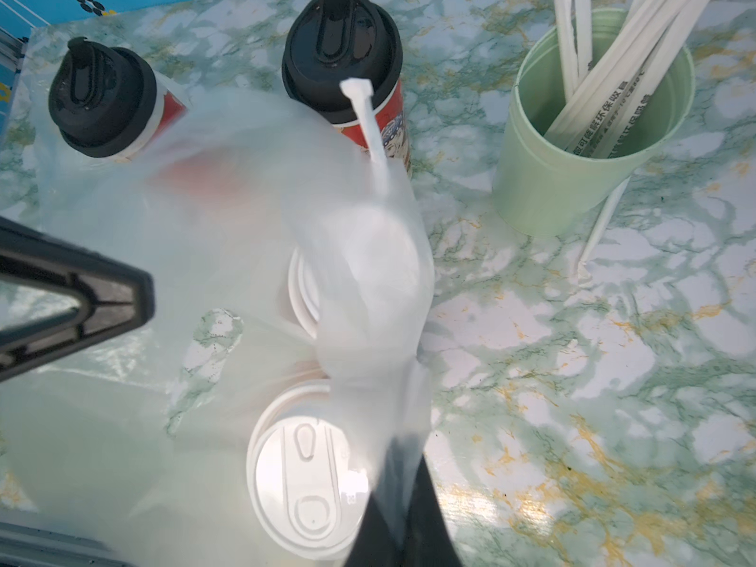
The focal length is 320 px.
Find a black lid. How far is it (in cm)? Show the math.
Location: (342, 40)
Edges: (293, 25), (392, 87)
Span in pixels = sqrt((392 - 293)^2 + (87 - 25)^2) = 117 px
True span: about 8.2 cm
Depth = focal length * true span / span in pixels = 320 * 8.2 / 117 = 22.4 cm
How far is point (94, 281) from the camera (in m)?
0.095
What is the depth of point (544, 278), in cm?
34.0
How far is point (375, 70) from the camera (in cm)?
21.6
